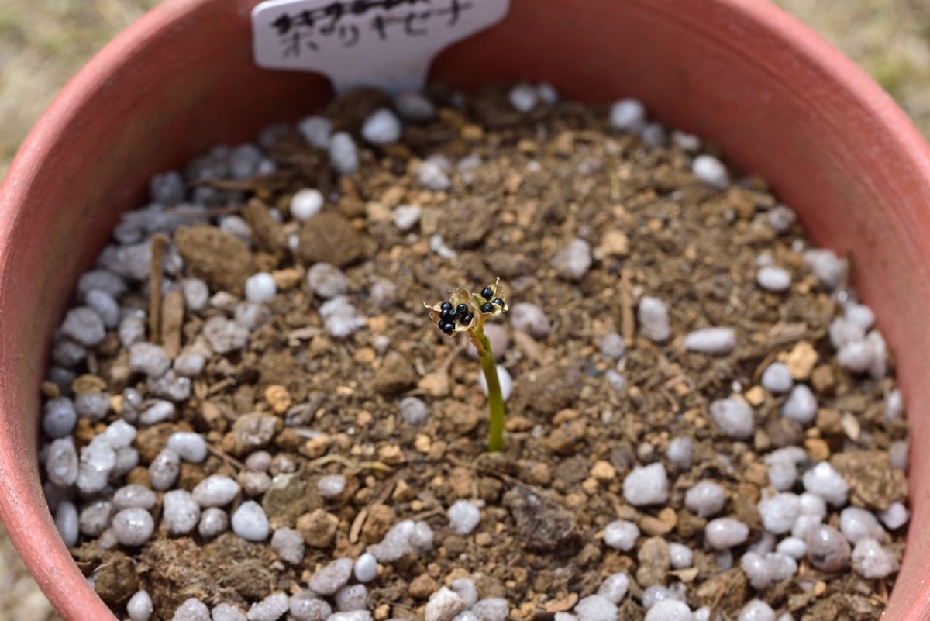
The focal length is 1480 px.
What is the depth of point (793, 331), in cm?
24.4
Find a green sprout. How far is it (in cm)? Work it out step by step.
Pixel: (473, 325)
Edge pixels: (463, 289), (502, 449)
Apparent span = sqrt((502 - 463)**2 + (449 - 289)**2) = 165 px
True span ~ 2.2 cm
Depth = focal length * true span / apparent span = 1480 * 2.2 / 165 = 19.7 cm
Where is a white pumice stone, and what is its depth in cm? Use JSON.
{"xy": [96, 465], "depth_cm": 21.9}
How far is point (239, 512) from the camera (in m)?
0.220
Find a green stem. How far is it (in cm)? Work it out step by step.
Pixel: (491, 391)
Edge pixels: (480, 323), (499, 450)
Apparent span = sqrt((499 - 480)**2 + (450 - 323)**2) = 128 px
True span ~ 1.8 cm
Depth = focal length * true span / apparent span = 1480 * 1.8 / 128 = 20.8 cm
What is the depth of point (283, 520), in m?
0.221
